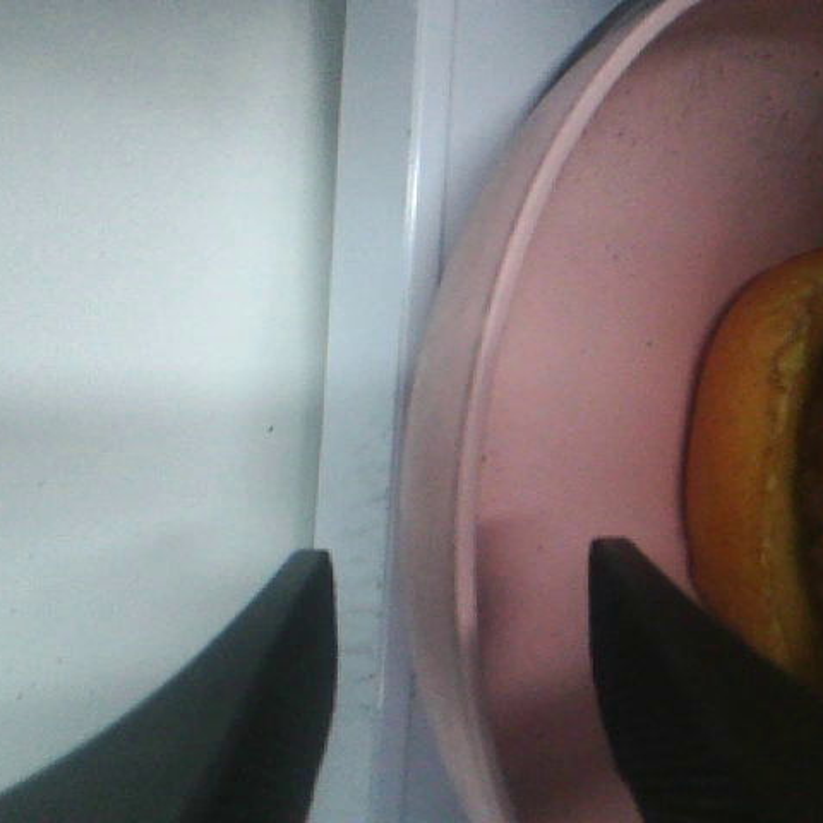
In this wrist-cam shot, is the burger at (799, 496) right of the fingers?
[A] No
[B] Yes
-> B
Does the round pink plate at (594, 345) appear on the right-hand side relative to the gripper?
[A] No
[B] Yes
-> B
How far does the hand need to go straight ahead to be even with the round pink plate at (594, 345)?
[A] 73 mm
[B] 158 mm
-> A
